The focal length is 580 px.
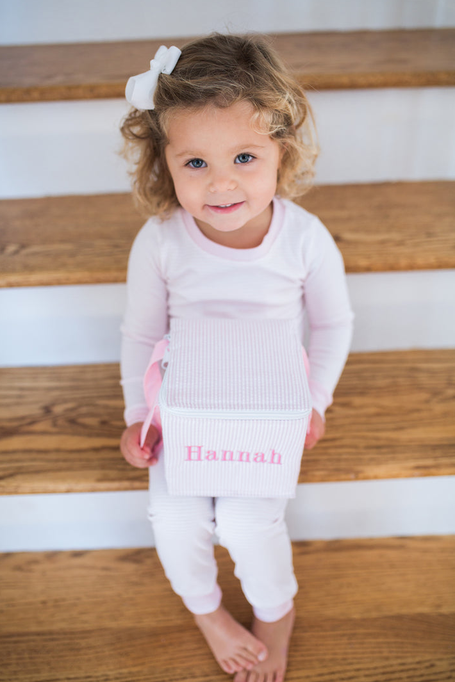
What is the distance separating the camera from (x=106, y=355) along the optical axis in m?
1.14

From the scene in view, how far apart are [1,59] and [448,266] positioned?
3.22 ft

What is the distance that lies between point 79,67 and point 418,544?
1113mm

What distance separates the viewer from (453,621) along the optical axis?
941mm

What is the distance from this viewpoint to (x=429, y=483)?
971mm

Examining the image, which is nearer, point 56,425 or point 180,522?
point 180,522

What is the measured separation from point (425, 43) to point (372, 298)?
0.56 metres

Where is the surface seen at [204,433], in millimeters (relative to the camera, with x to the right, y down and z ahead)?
(-27, 111, 691)

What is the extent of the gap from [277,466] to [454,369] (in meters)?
0.51

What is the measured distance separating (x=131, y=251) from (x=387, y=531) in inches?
26.9

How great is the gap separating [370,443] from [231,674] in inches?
16.4

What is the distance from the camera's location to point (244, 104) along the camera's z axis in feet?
2.37

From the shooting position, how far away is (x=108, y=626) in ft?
3.12

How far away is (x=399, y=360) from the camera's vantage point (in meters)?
1.11

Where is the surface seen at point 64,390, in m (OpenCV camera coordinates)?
(-0.30, 0.09, 1.07)

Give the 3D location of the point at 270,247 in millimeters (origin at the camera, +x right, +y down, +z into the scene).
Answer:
(65, -144, 887)

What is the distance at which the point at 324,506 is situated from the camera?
101cm

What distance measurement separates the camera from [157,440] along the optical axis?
0.87 m

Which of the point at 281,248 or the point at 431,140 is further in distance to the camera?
the point at 431,140

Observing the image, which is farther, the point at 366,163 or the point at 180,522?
the point at 366,163

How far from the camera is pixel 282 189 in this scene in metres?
0.92
